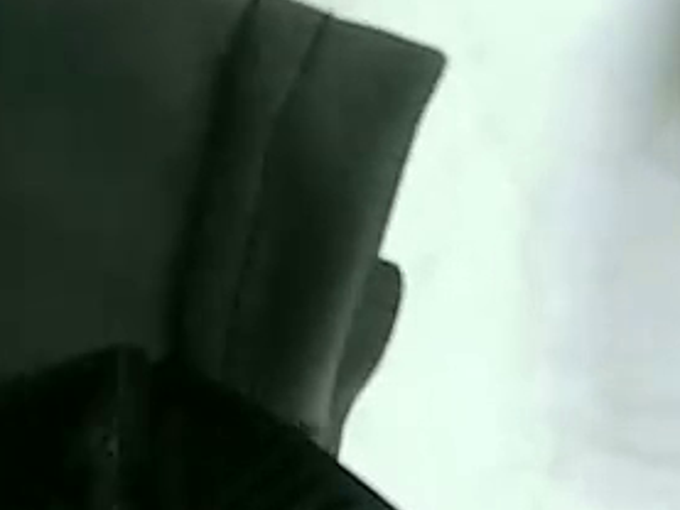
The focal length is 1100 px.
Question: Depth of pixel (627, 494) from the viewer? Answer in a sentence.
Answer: I'd say 0.151 metres.

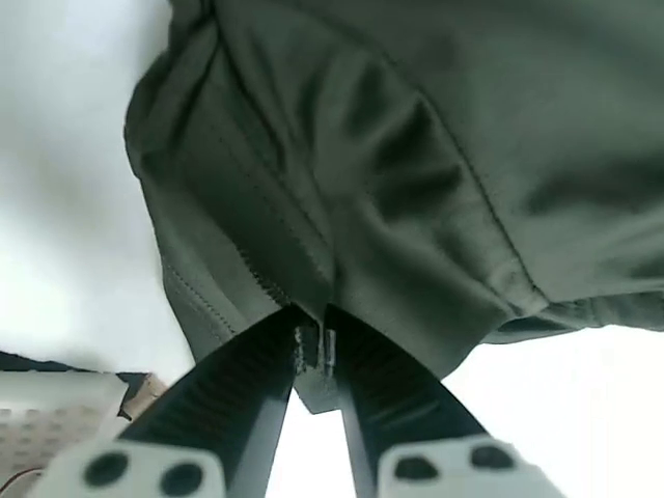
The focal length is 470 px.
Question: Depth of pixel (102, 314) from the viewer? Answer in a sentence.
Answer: I'd say 0.168 metres.

